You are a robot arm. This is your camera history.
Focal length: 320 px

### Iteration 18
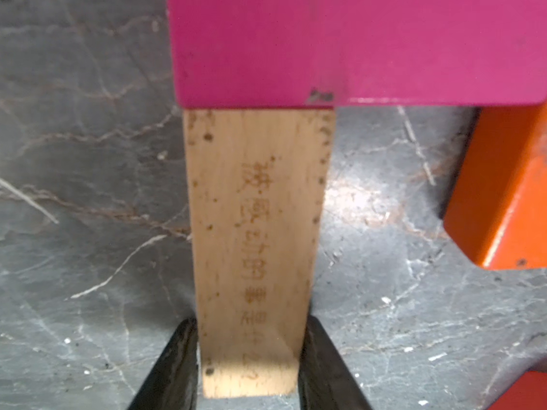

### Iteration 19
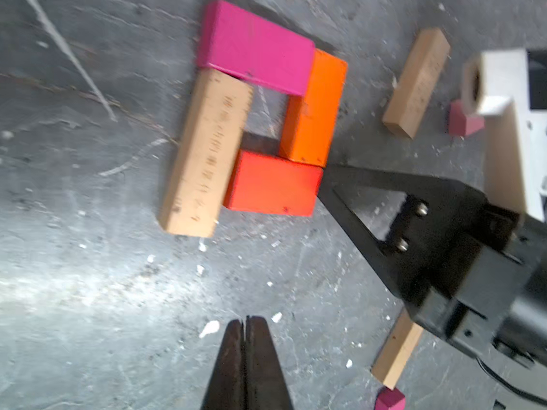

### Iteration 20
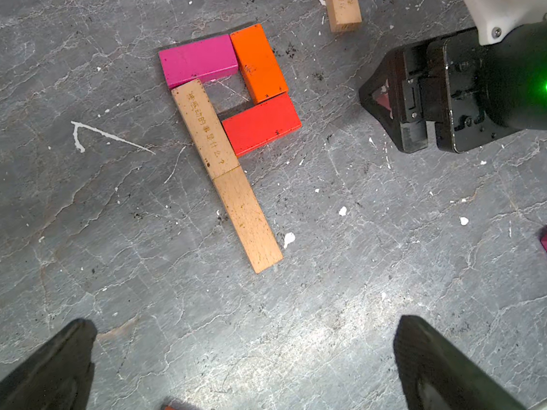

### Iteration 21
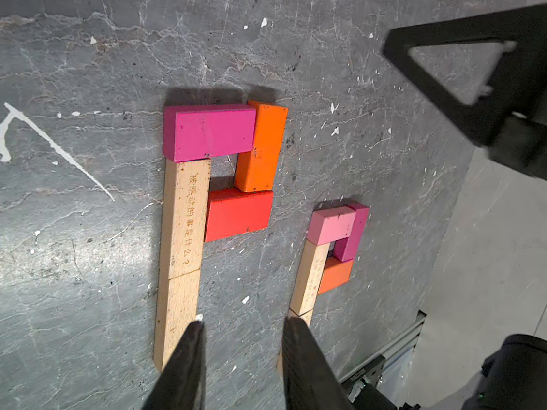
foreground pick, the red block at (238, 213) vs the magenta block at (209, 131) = The magenta block
